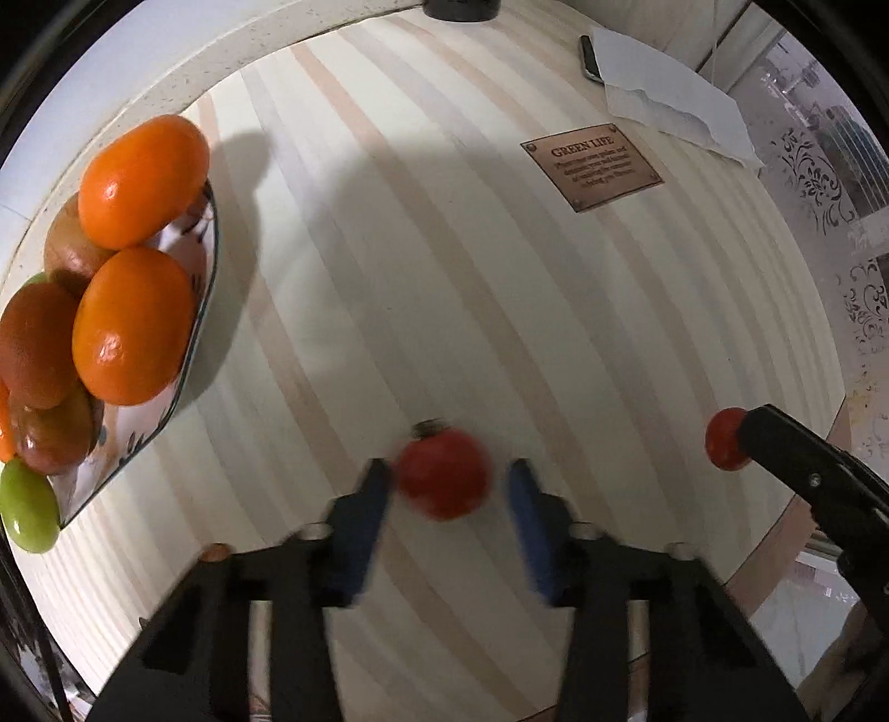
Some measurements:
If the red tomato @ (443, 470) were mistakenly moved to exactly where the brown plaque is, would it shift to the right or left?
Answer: right
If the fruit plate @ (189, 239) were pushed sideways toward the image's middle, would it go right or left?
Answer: right
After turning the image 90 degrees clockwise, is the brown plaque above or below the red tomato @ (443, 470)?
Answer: below
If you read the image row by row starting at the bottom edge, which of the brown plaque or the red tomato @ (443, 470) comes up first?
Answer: the red tomato
